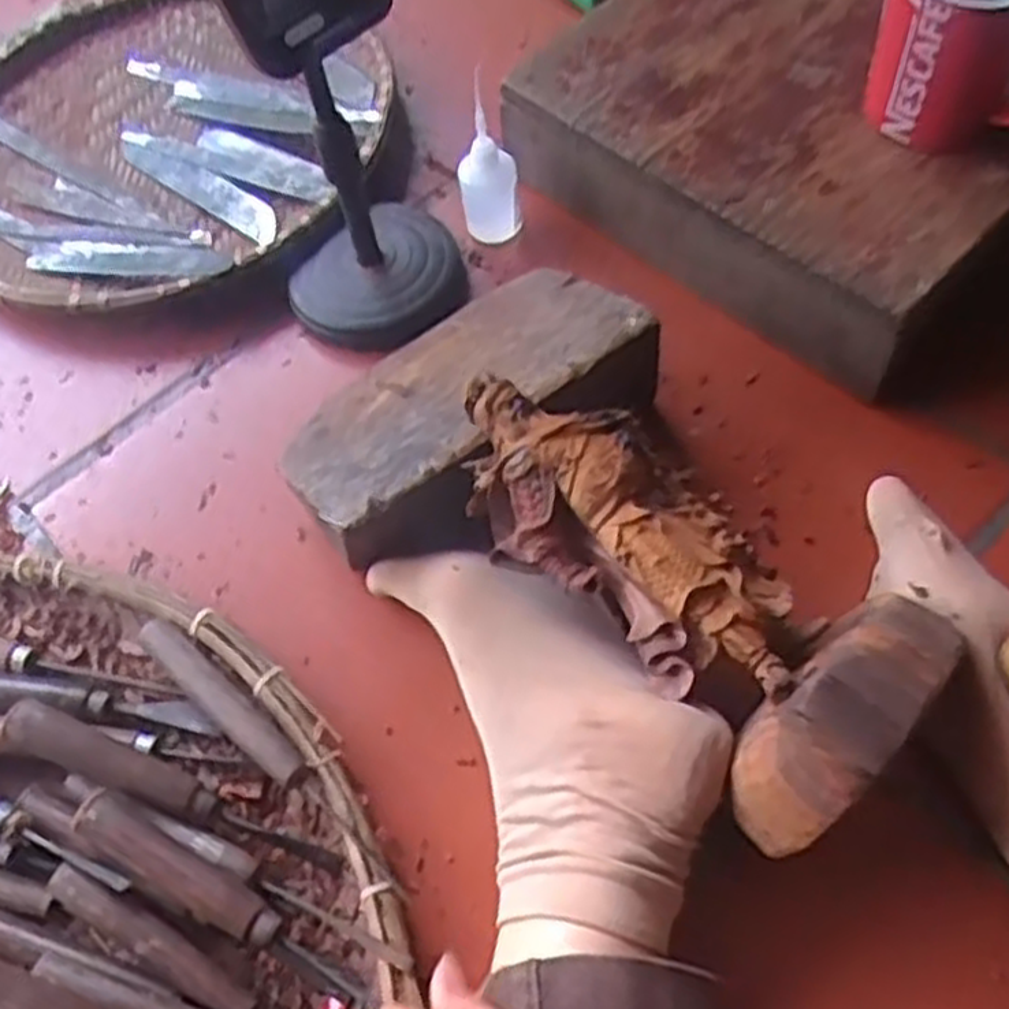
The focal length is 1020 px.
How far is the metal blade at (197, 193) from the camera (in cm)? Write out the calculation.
Edges: (123, 141), (275, 238)
Actual span ≈ 12.6 cm
Span in the image = √((275 - 123)² + (238 - 141)²) = 180 px
Depth = focal length · actual span / span in the image = 1020 · 12.6 / 180 = 71.4 cm
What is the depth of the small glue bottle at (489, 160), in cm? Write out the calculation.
Edges: (475, 68), (504, 243)
Actual span ≈ 11.0 cm
Span in the image = √((504 - 475)² + (243 - 68)²) = 177 px
Depth = focal length · actual span / span in the image = 1020 · 11.0 / 177 = 63.4 cm
